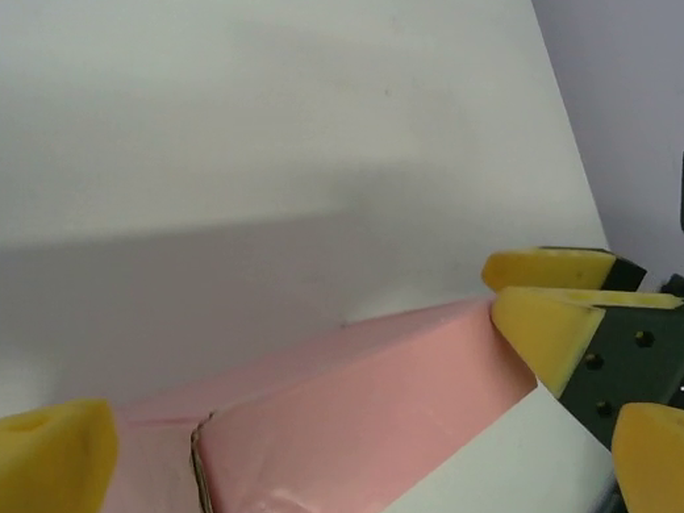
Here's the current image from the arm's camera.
What is the distance between the camera and the surface at <454, 268>? Tell me briefly. I'd estimate 14.6 inches.
Report the depth value at the surface at <647, 267>. Tell me briefly. Around 25.9 inches.
Give an estimate of the distance between the surface at <647, 267> and the surface at <134, 11>. Tell me briefly. Approximately 26.1 inches.
Length of the straight line joining the surface at <454, 268> and the surface at <562, 91>? Tell me briefly. Roughly 17.3 inches.
Is it the surface at <316, 296> or the surface at <140, 324> that's farther from the camera? Tell me briefly. That's the surface at <316, 296>.
Estimate the distance between the camera and the surface at <613, 511>. Tell me briefly. About 16.6 inches from the camera.
Estimate depth: the surface at <134, 11>. Tell me briefly. I'd estimate 9.2 inches.
